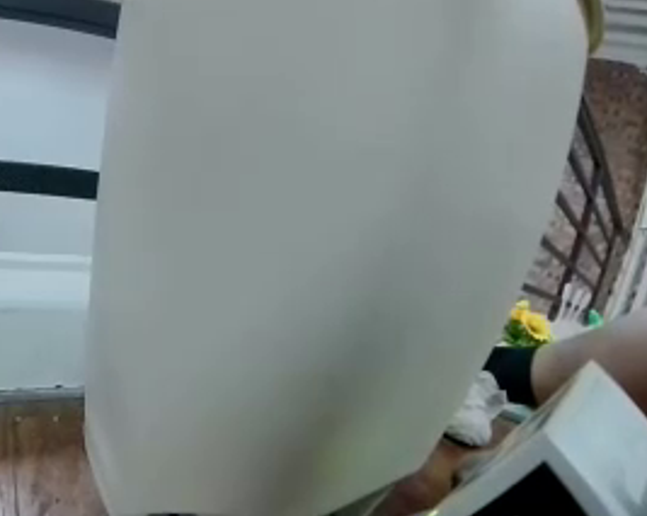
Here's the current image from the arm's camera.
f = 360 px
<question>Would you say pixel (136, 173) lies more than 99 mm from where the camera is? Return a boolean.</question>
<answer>true</answer>
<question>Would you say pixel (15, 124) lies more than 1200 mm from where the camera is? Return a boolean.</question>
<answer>true</answer>
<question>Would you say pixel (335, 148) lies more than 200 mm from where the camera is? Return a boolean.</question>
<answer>false</answer>
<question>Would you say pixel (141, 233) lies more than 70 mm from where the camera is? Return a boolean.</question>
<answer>true</answer>
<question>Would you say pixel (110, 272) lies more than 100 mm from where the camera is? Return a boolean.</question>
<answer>true</answer>
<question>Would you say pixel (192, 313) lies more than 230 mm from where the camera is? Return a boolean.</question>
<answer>false</answer>
